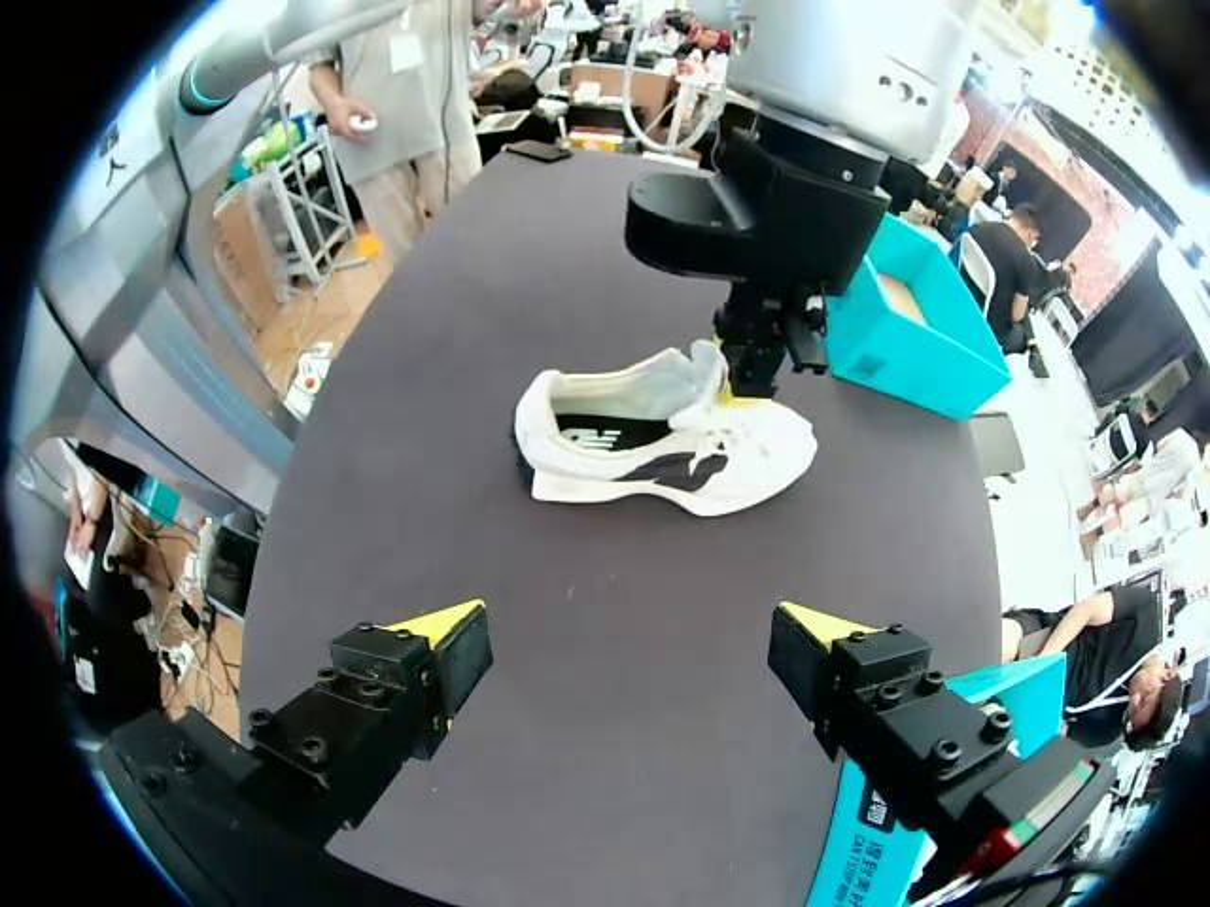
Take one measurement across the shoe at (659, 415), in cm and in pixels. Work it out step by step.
Real span ≈ 13.0 cm
Edges: (649, 360), (677, 503)
Apparent span = √((677 − 649)² + (503 − 360)²) = 146 px
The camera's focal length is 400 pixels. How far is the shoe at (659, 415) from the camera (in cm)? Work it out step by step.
Depth = focal length × real span / apparent span = 400 × 13.0 / 146 = 35.6 cm
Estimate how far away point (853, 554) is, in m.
0.38
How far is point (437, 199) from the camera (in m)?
0.85
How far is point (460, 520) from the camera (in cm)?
33.9
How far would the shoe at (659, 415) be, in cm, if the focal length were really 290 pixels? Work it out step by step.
Depth = focal length × real span / apparent span = 290 × 13.0 / 146 = 25.8 cm
